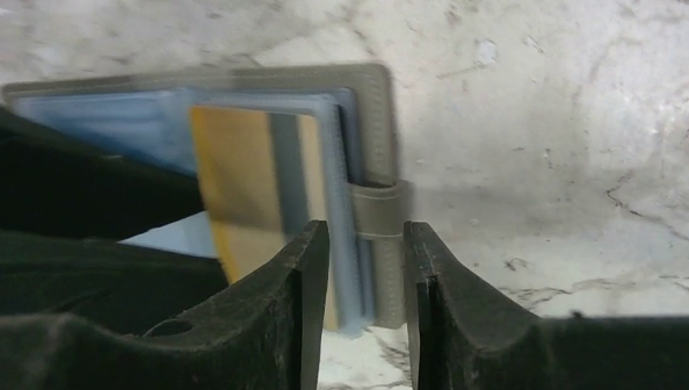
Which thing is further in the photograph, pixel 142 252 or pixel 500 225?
pixel 500 225

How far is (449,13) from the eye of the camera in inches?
5.88

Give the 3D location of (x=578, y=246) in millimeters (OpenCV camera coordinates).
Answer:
(79, 17, 163)

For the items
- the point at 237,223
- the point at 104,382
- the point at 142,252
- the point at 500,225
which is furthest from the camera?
the point at 237,223

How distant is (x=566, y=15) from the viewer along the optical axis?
0.137m

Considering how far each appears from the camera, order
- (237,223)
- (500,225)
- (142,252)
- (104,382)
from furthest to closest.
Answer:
(237,223) > (500,225) > (142,252) > (104,382)

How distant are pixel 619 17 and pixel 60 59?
0.701ft

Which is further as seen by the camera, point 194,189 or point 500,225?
point 194,189

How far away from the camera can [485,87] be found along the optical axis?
6.06 inches

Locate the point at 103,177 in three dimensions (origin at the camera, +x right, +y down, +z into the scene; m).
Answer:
(-0.083, -0.007, 0.181)

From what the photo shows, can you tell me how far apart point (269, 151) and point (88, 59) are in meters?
0.097

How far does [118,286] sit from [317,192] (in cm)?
6.4

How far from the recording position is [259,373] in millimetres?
71

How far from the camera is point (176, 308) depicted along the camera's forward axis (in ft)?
0.513

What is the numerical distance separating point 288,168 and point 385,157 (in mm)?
33

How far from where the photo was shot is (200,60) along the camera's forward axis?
0.191 metres

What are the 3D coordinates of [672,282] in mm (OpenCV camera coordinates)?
(107, 29, 156)

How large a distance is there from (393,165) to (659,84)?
3.39 inches

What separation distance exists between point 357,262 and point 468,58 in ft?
0.265

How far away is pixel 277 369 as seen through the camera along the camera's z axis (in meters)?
0.082

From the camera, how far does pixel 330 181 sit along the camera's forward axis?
0.549ft

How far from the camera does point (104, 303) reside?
144 mm
